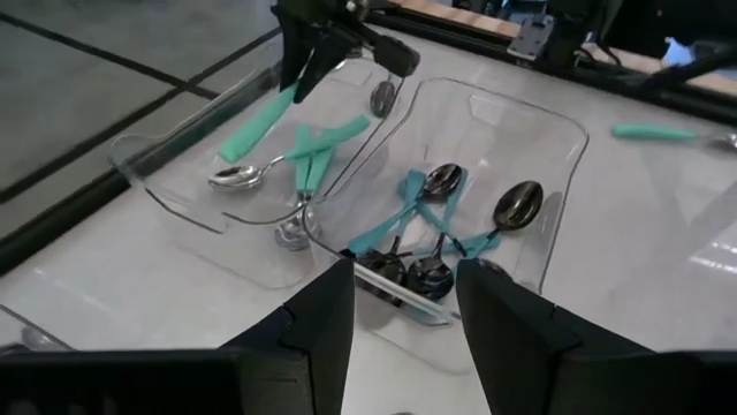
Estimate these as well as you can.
> Is it a move to the right to line the TCP up with the spoon at pixel column 236, row 178? (yes/no)
no
> depth from camera for the spoon at pixel column 236, row 178
39.7 centimetres
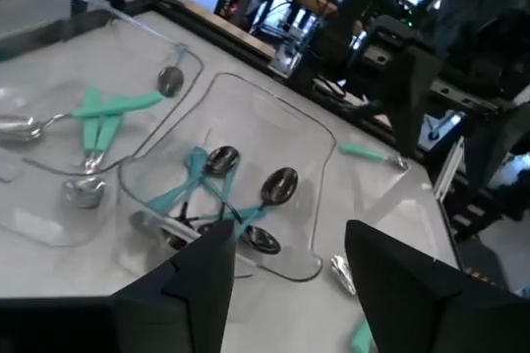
> Is it a move to the right to line the TCP up with the spoon at pixel column 15, row 128? (yes/no)
no
> depth from camera for the spoon at pixel column 15, row 128
30.6 centimetres
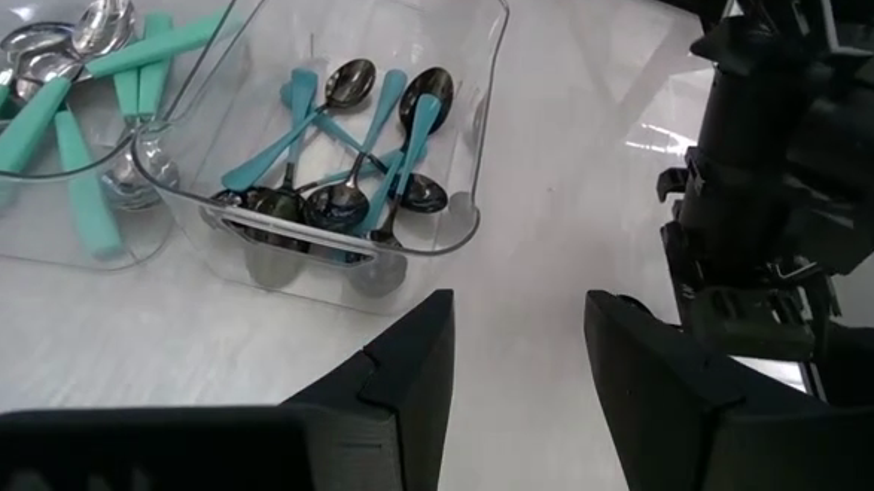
> Is it a move to the right to line the TCP up with the teal handle at pixel column 96, row 225? (yes/no)
no
> depth from camera for the teal handle at pixel column 96, row 225
28.1 centimetres
